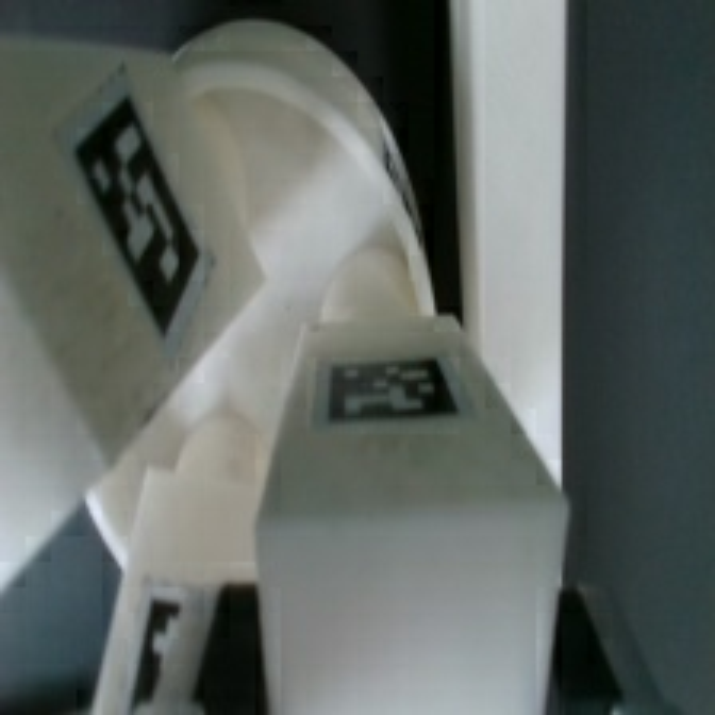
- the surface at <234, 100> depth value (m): 0.13
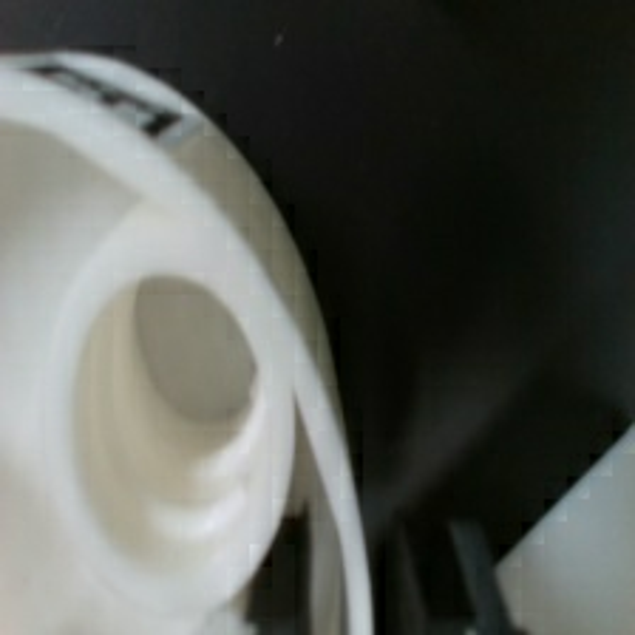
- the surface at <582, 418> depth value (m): 0.10
